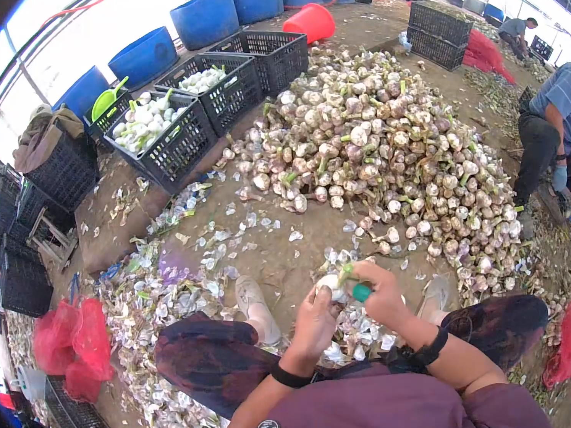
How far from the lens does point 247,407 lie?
0.901ft

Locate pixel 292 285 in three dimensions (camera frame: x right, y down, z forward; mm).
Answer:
(20, 230, 739)

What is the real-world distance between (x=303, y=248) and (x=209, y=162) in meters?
0.566

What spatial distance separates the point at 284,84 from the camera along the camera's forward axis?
98.9 cm

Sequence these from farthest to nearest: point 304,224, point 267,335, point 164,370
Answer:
point 304,224
point 267,335
point 164,370

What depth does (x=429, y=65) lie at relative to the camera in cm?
125.5

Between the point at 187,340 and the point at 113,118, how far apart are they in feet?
4.395

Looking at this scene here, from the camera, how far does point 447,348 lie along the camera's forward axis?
246mm

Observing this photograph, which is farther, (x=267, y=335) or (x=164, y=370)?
(x=267, y=335)

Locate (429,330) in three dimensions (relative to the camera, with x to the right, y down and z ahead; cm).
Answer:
(20.8, 17.1, 26.6)

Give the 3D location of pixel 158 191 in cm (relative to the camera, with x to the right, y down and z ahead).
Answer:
(-53.4, -9.5, 88.0)

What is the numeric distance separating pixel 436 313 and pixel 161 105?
124.1 centimetres

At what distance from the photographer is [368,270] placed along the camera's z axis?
1.041 ft

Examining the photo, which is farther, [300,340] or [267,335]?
[267,335]

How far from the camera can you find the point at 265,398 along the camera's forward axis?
10.91 inches

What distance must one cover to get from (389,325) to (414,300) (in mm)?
489

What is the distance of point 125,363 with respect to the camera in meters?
0.585

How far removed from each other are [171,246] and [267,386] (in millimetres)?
739

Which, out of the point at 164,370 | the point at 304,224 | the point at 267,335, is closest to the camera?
the point at 164,370

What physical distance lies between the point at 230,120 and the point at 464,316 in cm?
105.2

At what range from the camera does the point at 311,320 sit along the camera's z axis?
1.081 feet

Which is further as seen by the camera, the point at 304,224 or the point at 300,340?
the point at 304,224

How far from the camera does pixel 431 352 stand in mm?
252
